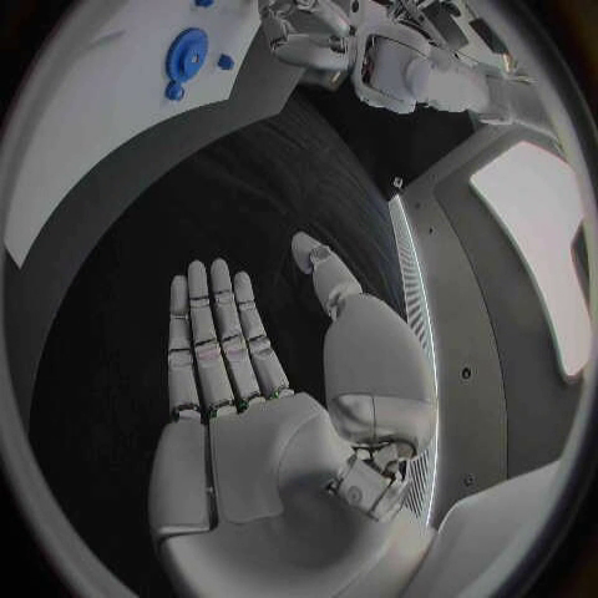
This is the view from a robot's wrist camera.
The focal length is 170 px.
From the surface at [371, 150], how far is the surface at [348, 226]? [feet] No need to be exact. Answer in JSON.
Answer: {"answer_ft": 7}
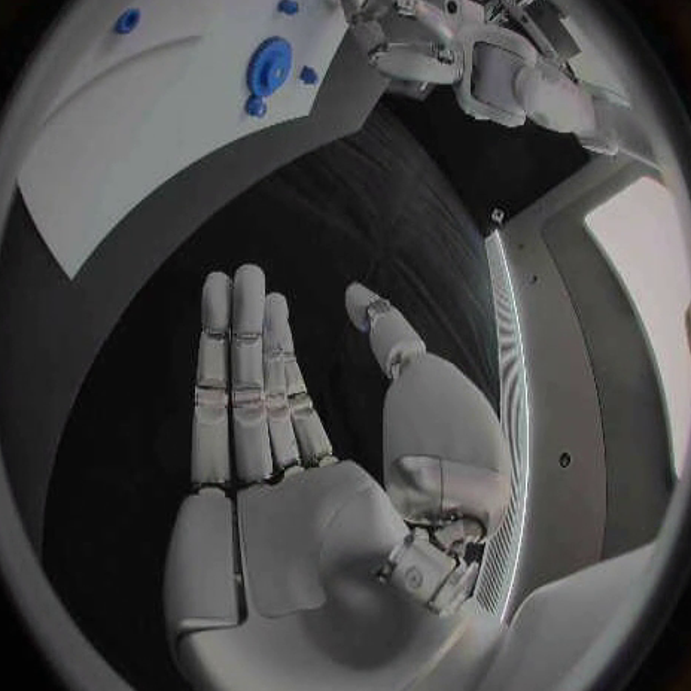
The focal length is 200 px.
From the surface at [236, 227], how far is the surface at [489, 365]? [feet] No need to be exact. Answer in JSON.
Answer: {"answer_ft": 6}
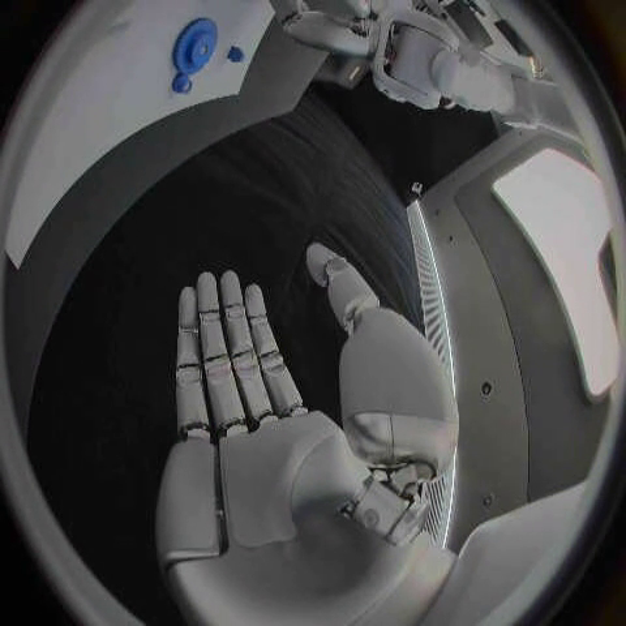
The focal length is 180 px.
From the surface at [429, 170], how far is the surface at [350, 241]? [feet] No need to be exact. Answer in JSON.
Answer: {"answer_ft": 8}
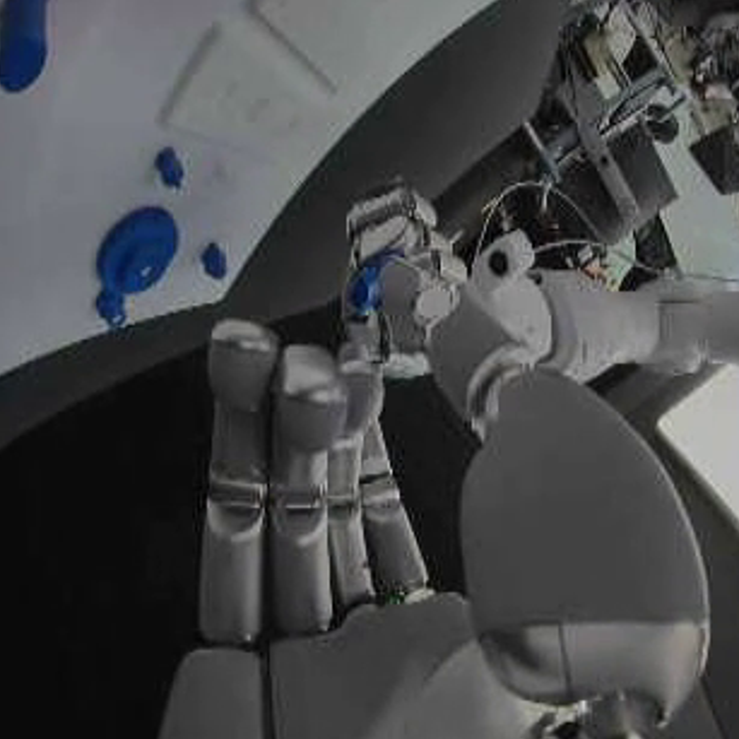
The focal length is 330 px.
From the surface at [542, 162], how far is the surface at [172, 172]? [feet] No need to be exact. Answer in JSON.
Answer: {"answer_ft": 4}
